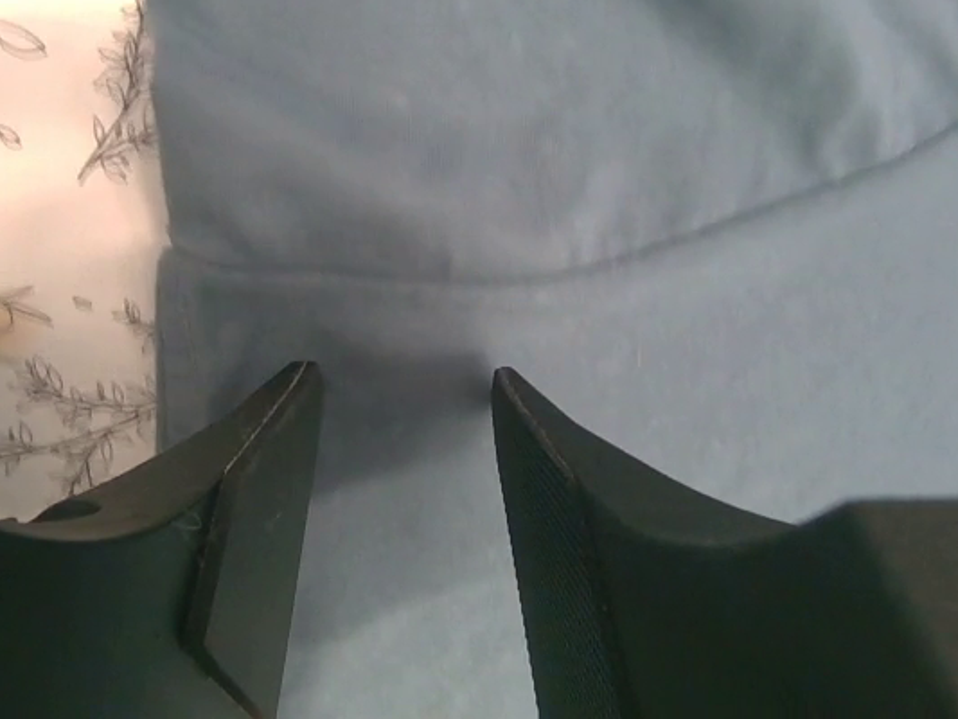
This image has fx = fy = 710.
Operator: How far does the hand need to go straight ahead to be even with the blue cloth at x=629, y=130, in centimeters? Digits only.
Robot: 4.3
Operator: What left-right shift would put the TCP in line with the blue cloth, in centimeters? Digits only. Use signs: + is right.
Robot: +5.0
